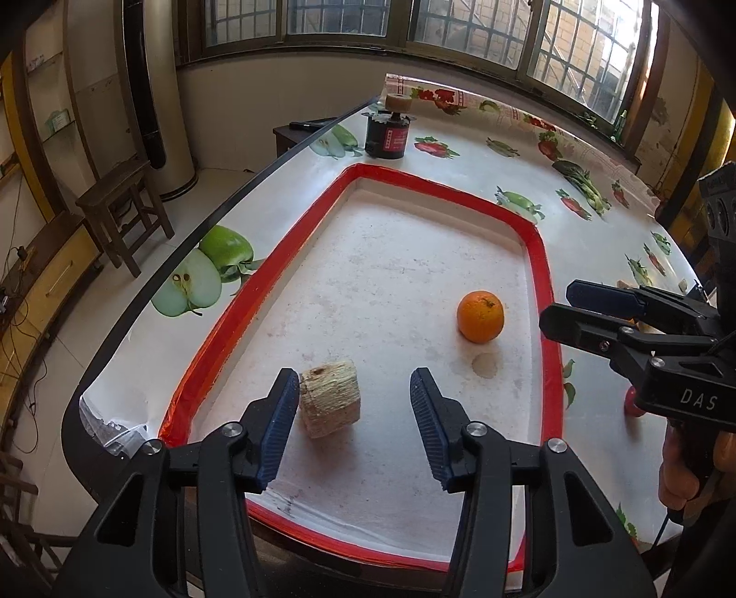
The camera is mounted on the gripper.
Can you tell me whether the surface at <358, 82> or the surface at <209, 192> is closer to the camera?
The surface at <358, 82>
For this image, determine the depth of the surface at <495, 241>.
26.3 cm
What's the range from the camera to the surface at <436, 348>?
18.3 cm
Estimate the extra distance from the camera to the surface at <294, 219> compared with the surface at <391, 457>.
11.3 cm
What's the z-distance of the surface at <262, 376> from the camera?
16.1 cm
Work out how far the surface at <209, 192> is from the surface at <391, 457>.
191.1 cm
